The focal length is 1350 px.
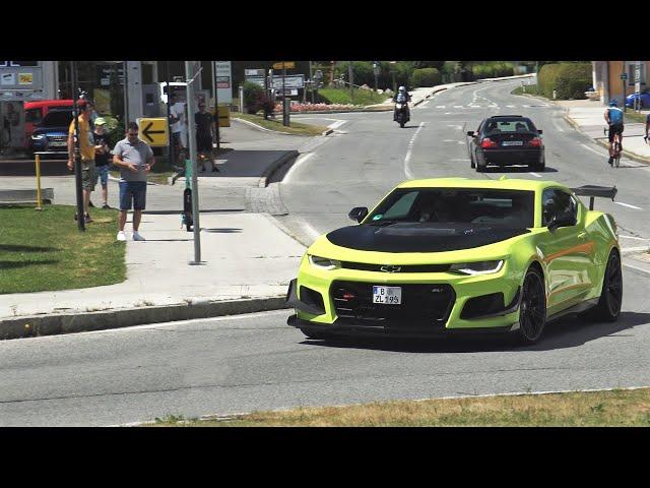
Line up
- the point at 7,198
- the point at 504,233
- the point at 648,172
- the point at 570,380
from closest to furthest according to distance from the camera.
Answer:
1. the point at 570,380
2. the point at 504,233
3. the point at 7,198
4. the point at 648,172

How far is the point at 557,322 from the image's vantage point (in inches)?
554

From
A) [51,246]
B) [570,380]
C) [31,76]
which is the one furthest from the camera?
[31,76]

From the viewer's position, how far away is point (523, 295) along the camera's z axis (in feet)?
39.3

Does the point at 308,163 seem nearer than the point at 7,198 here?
No

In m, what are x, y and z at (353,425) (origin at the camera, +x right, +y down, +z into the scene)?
(0.18, 1.11, 8.24)

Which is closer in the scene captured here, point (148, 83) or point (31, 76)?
point (31, 76)

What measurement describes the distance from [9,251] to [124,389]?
9227 millimetres

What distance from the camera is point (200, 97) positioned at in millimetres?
40750

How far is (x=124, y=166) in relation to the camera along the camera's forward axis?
66.5ft

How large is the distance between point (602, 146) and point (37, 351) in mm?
40281

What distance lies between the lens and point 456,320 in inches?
457

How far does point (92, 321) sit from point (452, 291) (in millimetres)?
4222

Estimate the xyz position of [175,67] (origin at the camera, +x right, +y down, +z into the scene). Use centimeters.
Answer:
(-599, -705, 5391)

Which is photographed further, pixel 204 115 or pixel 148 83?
pixel 148 83

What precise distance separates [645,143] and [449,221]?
36.9 m

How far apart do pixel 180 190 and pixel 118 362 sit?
2031 cm

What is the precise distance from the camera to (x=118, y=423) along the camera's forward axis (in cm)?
890

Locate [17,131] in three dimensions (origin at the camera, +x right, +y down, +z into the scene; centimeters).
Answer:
(-956, -349, 4194)

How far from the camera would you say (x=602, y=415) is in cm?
864

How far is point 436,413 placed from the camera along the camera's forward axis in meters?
8.82

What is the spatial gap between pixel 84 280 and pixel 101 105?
4640 cm

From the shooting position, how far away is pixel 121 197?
20.5 m
